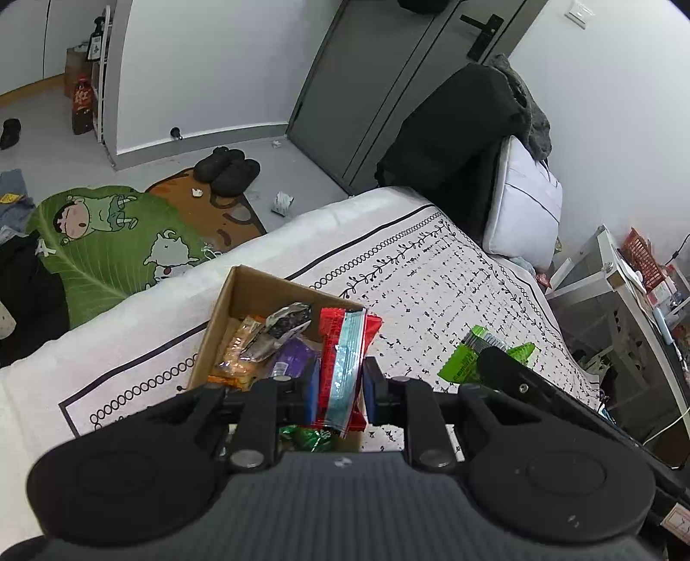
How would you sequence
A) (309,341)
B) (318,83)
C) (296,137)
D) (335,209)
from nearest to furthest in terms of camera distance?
(309,341) < (335,209) < (318,83) < (296,137)

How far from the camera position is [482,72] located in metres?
0.543

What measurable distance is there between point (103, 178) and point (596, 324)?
6.045 feet

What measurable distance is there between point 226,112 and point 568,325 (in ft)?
5.261

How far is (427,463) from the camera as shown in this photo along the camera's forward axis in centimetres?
5.9

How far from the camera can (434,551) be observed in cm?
3.5

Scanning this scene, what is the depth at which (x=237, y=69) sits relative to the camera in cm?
101.6

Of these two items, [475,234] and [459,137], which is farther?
[475,234]

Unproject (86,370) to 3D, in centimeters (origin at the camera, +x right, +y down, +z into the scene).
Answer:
(-27.1, 8.6, 25.3)

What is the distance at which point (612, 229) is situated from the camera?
29.49 inches

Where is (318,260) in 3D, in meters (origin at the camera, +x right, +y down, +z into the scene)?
(-0.034, -0.041, 0.468)

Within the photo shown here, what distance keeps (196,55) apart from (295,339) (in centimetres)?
111.8

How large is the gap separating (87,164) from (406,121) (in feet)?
3.887

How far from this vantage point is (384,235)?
56.3 centimetres

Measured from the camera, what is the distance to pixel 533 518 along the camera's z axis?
37mm

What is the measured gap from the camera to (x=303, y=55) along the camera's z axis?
1164 mm

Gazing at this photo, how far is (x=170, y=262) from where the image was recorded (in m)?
0.853

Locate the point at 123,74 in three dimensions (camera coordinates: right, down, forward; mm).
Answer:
(-719, -704, 687)

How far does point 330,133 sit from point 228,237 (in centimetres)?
73.2

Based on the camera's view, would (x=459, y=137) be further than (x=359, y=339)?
Yes

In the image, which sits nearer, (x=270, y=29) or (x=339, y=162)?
(x=270, y=29)

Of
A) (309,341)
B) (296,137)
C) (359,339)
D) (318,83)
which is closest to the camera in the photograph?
(359,339)

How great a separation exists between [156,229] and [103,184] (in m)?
0.344
